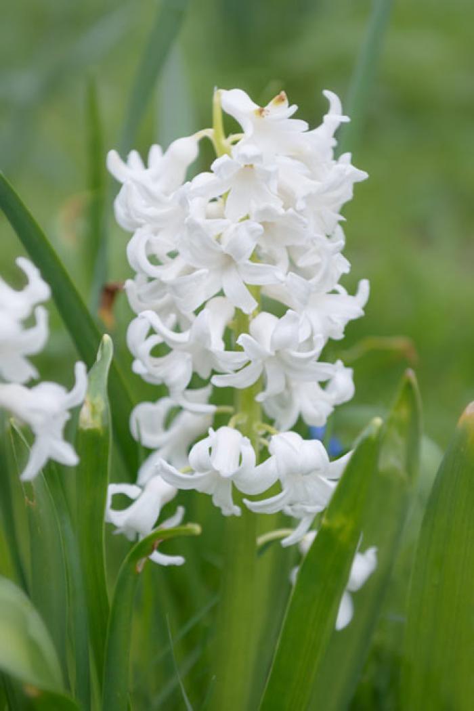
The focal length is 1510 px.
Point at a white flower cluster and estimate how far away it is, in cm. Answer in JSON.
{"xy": [231, 284], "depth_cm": 45.2}
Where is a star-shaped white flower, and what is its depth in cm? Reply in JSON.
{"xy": [183, 346], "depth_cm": 46.2}
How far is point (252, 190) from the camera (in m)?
0.452
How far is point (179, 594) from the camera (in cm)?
58.5
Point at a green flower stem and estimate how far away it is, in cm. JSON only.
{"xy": [219, 126], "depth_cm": 47.2}
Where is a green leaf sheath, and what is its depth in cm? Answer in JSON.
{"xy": [93, 498], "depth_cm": 44.9}
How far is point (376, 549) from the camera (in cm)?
51.3
